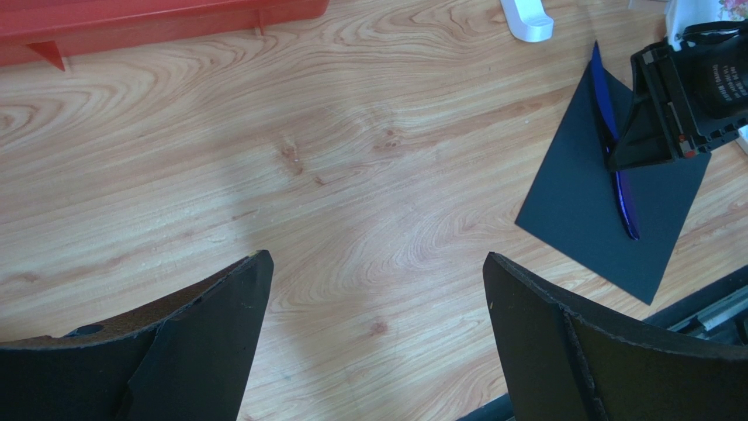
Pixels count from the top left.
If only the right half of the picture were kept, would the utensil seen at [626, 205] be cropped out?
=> No
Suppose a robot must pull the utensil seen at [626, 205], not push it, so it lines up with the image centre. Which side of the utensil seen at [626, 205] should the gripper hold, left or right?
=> Left
